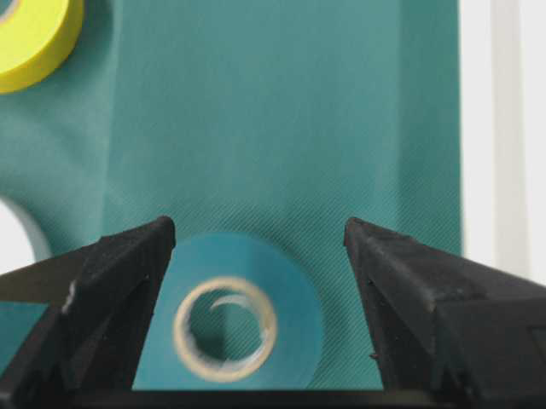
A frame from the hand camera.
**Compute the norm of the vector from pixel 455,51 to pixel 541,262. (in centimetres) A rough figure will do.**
Estimated: 9 cm.

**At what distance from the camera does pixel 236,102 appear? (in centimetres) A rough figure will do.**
23 cm.

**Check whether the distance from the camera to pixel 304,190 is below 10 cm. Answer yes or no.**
No.

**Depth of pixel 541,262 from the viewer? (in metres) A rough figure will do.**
Estimated at 0.22 m.

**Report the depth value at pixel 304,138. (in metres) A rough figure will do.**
I'd estimate 0.23 m.

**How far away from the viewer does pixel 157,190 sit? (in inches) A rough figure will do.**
9 in from the camera.

